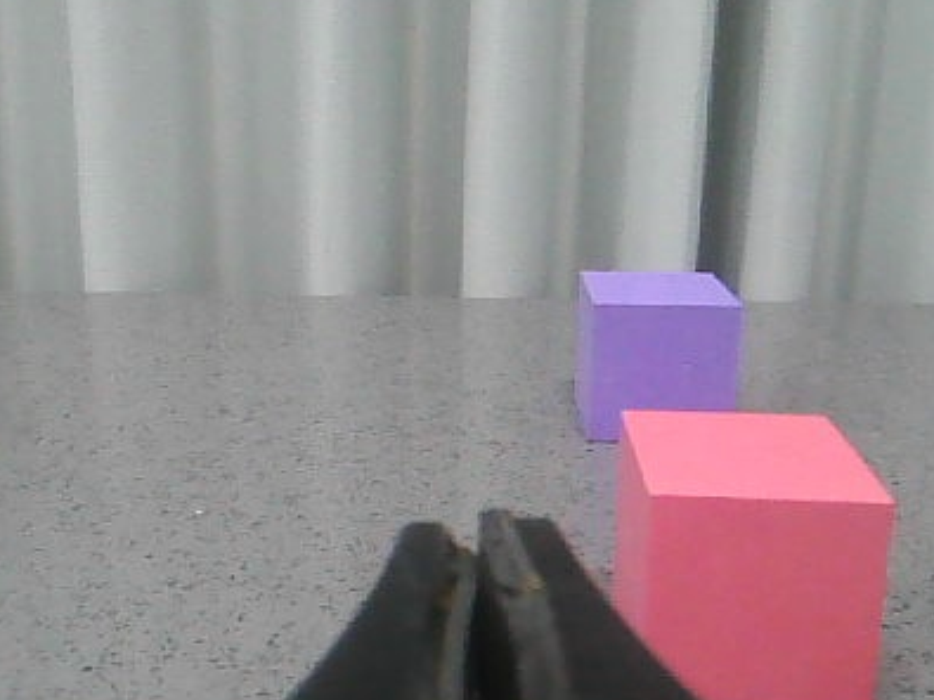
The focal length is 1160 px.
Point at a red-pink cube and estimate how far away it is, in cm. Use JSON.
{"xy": [753, 559], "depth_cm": 28.5}
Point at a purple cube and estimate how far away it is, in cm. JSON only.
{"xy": [658, 353], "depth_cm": 47.1}
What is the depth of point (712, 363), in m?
0.47
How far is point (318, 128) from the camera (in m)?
0.68
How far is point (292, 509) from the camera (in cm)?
41.1
